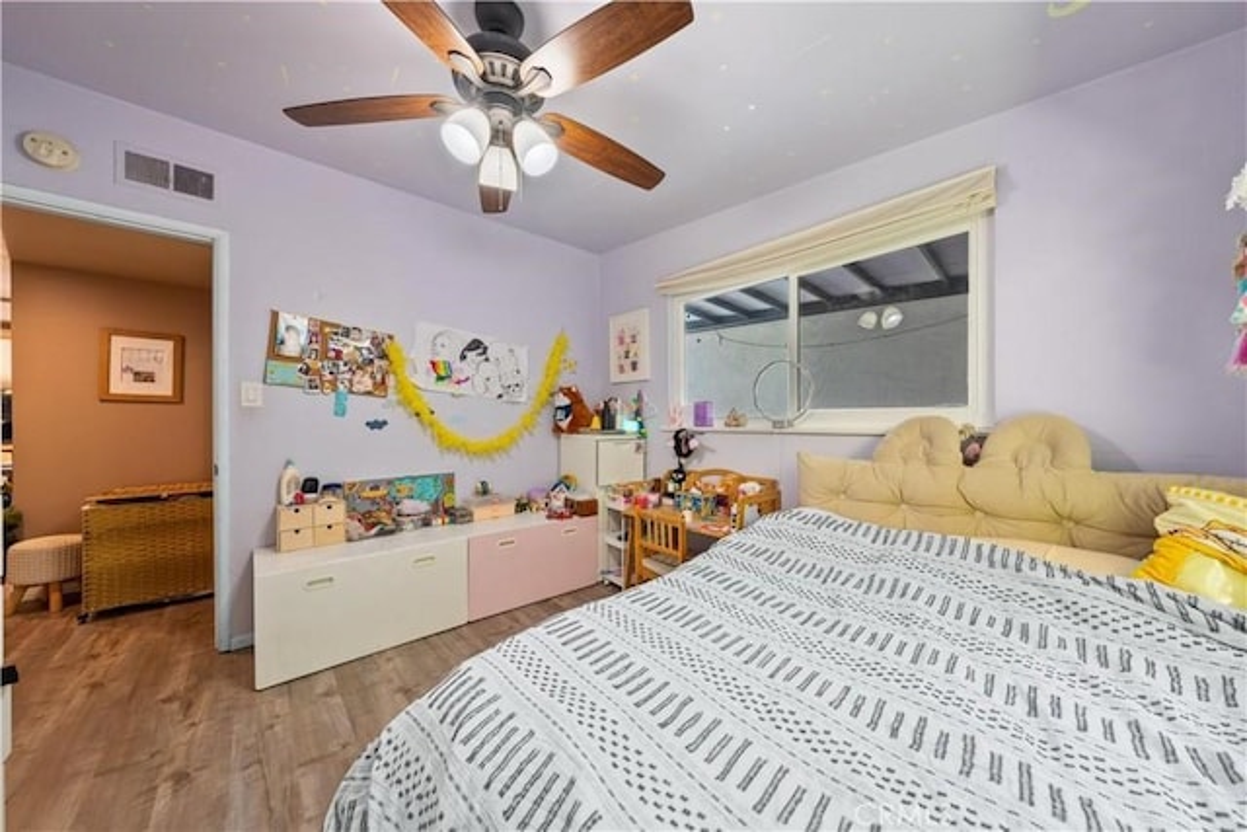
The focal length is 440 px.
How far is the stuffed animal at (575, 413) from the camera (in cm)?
318.0
